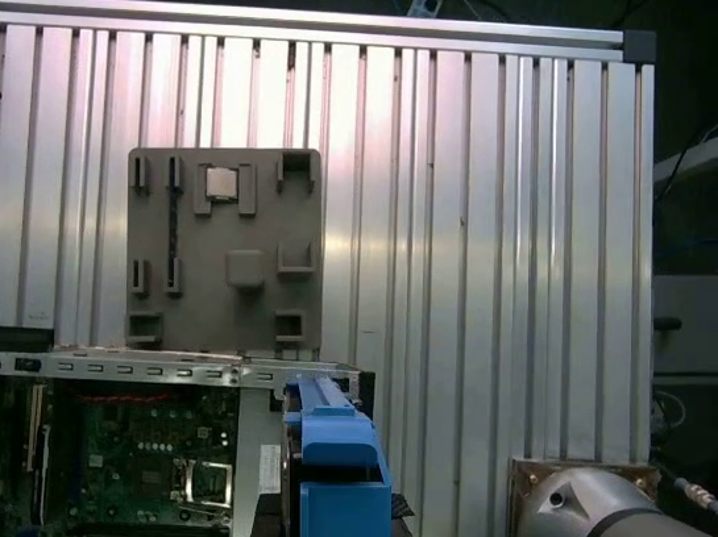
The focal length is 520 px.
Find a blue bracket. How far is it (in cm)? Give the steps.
Position in the image: (344, 513)
Edge pixels: (301, 494), (390, 487)
Span in pixels = sqrt((390 - 301)**2 + (494 - 487)**2) = 89 px
Actual span ~ 2.1 cm
Depth = focal length * actual span / span in pixels = 520 * 2.1 / 89 = 12.3 cm
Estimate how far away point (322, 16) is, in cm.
58.4
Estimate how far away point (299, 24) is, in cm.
58.3
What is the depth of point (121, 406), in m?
0.54
